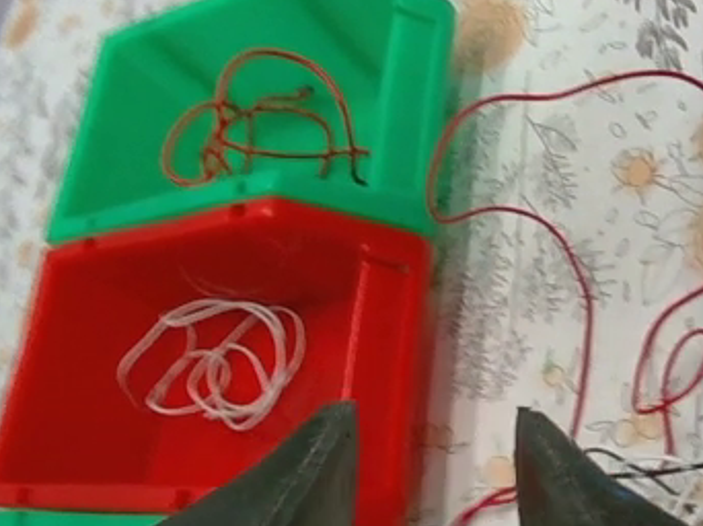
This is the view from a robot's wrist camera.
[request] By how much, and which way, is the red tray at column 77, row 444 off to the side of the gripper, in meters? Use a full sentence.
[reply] Relative to the jaws, the side-to-side position of the red tray at column 77, row 444 is 0.167m to the left.
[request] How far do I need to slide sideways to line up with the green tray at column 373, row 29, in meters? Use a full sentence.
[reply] Compared with the fingertips, the green tray at column 373, row 29 sits off to the side by 0.033m to the left.
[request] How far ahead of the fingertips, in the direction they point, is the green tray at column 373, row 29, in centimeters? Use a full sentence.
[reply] Along the tool axis, the green tray at column 373, row 29 sits beyond the tool tip by 26.6cm.
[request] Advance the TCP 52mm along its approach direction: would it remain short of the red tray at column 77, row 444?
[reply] Yep.
